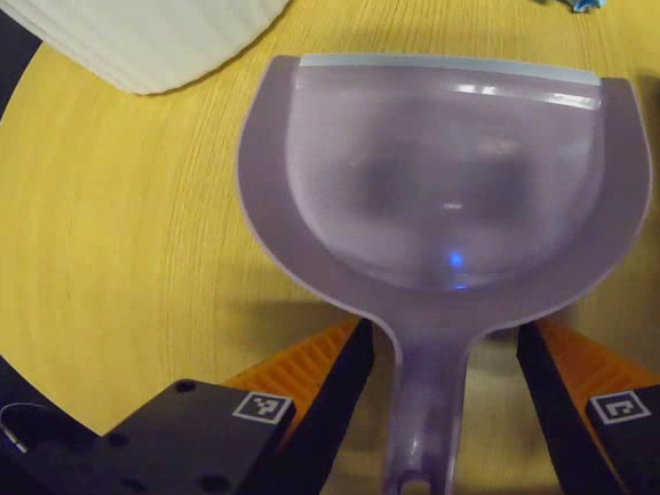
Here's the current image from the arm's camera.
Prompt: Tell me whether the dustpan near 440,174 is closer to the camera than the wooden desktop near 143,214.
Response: Yes.

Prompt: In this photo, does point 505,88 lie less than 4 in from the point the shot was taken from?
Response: No.

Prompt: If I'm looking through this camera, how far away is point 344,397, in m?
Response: About 0.121 m.

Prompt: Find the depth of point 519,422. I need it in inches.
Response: About 6.0 in.

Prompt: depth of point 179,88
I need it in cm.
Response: About 23.2 cm.

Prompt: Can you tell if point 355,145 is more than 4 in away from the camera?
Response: Yes.

